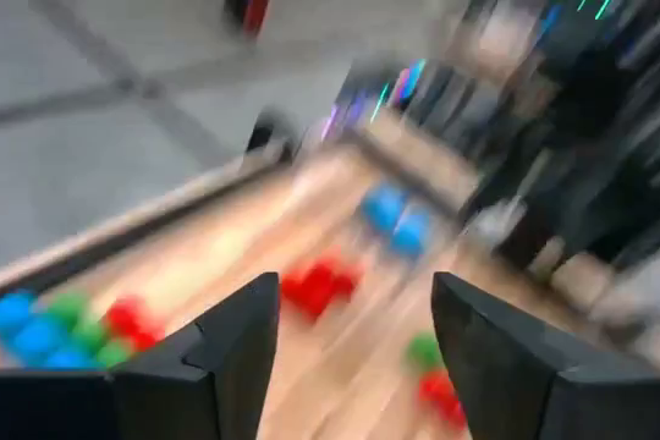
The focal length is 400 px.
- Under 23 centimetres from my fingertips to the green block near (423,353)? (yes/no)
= No
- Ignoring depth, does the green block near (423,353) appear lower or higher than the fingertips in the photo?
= Lower
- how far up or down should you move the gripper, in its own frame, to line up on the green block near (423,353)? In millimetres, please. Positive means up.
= -256
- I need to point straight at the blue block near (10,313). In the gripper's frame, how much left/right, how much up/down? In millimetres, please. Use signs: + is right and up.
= -256, -116
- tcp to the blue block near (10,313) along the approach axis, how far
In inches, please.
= 6.5
